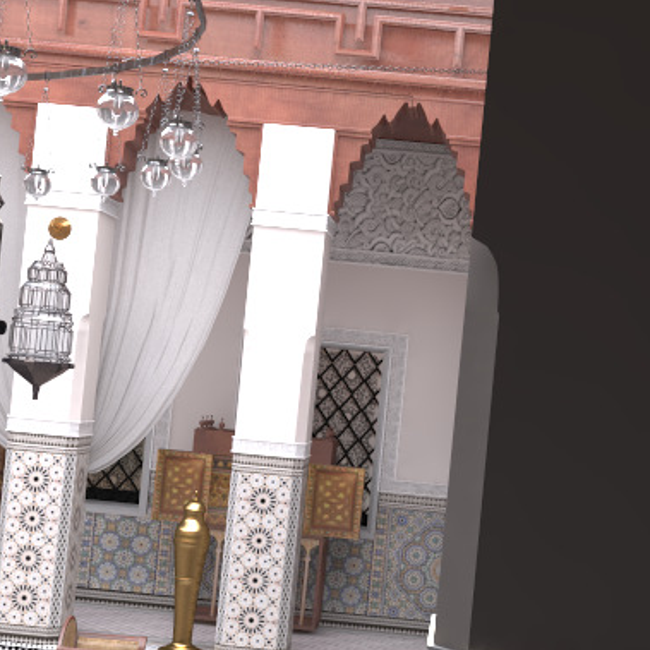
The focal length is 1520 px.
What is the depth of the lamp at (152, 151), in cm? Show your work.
Opposite edges: (157, 95), (163, 189)
True span ≈ 24.0 cm
Apparent span = √((163 - 157)² + (189 - 95)²) = 94 px
Distance from the camera = focal length · true span / apparent span = 1520 · 24.0 / 94 = 388.1 cm
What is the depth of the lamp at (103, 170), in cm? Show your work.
Opposite edges: (117, 76), (101, 197)
True span ≈ 33.1 cm
Apparent span = √((117 - 101)² + (197 - 76)²) = 122 px
Distance from the camera = focal length · true span / apparent span = 1520 · 33.1 / 122 = 412.4 cm
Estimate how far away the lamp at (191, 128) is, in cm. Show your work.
Opposite edges: (191, 45), (191, 182)
True span ≈ 31.9 cm
Apparent span = 182 - 45 = 137 px
Distance from the camera = focal length · true span / apparent span = 1520 · 31.9 / 137 = 353.9 cm
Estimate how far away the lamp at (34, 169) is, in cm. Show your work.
Opposite edges: (48, 79), (41, 199)
True span ≈ 34.2 cm
Apparent span = √((48 - 41)² + (199 - 79)²) = 120 px
Distance from the camera = focal length · true span / apparent span = 1520 · 34.2 / 120 = 433.2 cm
